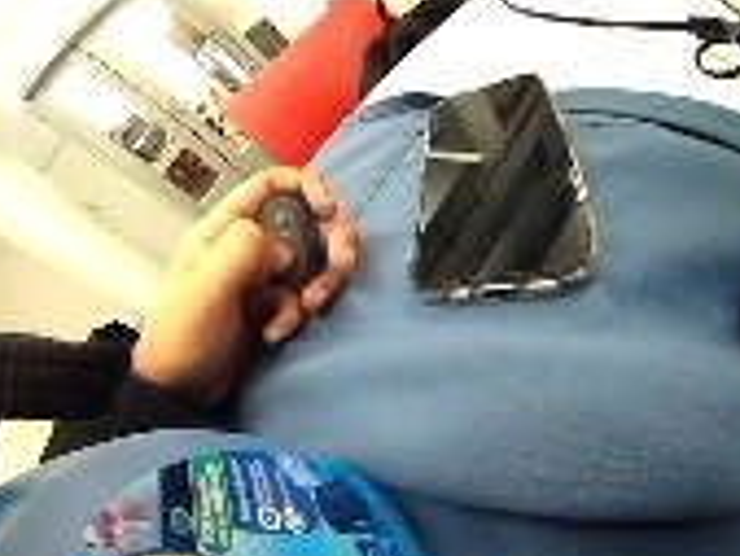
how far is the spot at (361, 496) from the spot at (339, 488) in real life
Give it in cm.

Close to 0.8 centimeters.

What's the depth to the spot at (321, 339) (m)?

The spot at (321, 339) sits about 0.189 meters away.

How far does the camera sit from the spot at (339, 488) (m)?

Around 0.088 meters.

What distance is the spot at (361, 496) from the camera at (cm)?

It's about 8.9 centimeters away.

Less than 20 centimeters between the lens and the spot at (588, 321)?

yes

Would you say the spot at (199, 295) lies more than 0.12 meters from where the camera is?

yes

